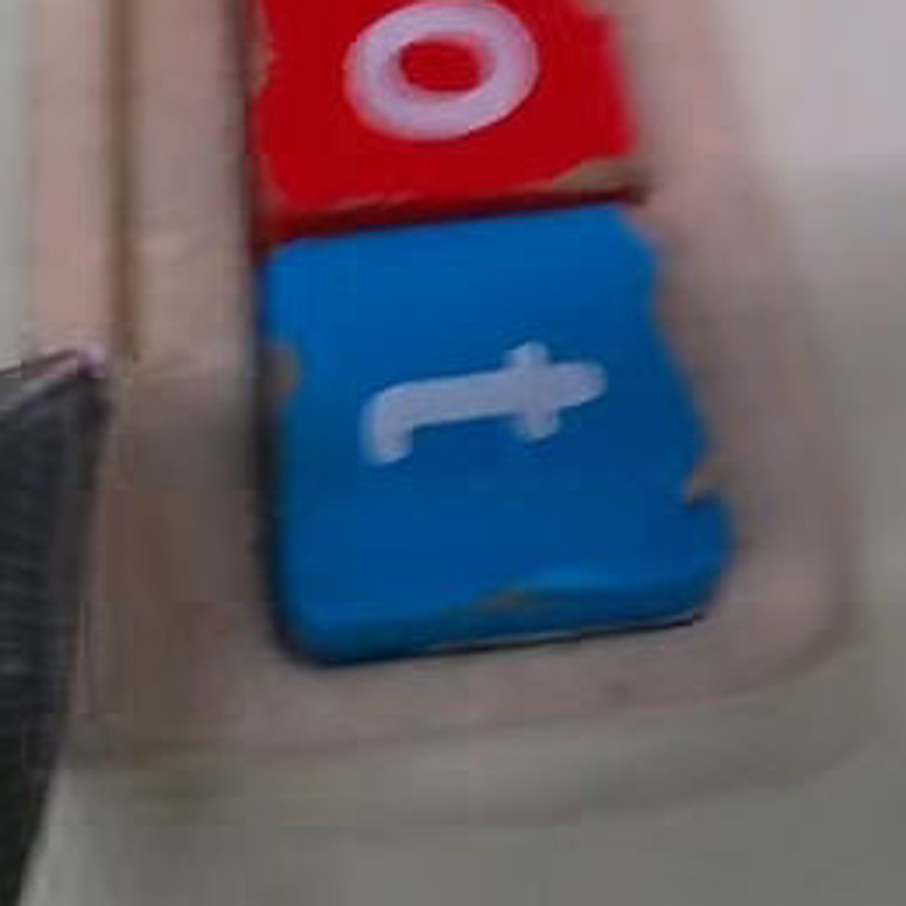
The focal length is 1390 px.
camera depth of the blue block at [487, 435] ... 10 centimetres
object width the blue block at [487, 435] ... 3 centimetres
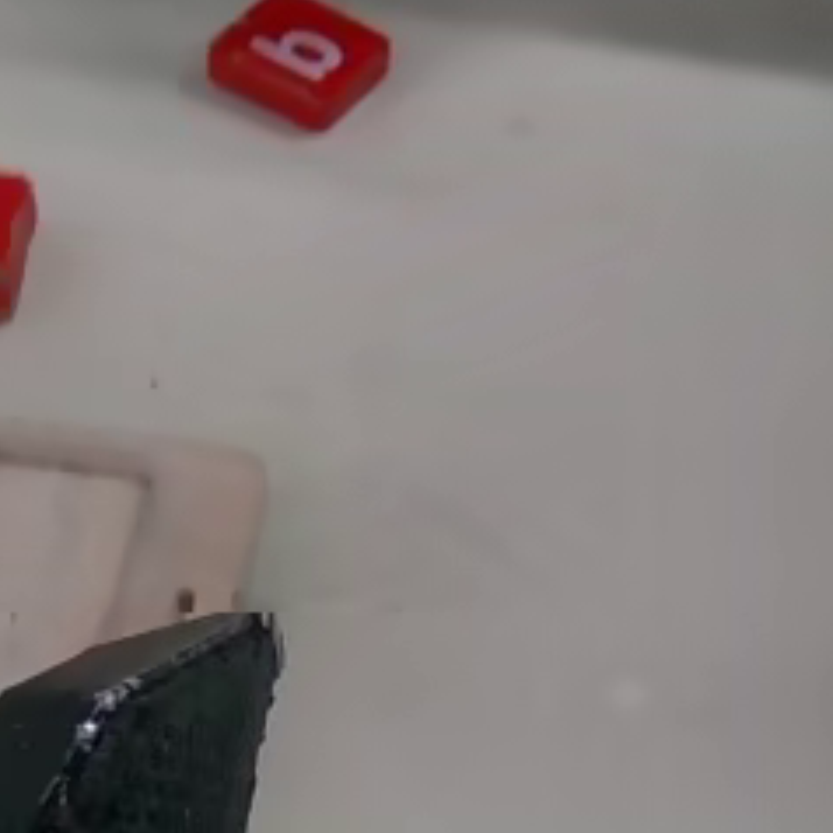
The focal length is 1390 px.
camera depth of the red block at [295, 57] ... 30 centimetres
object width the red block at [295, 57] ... 3 centimetres
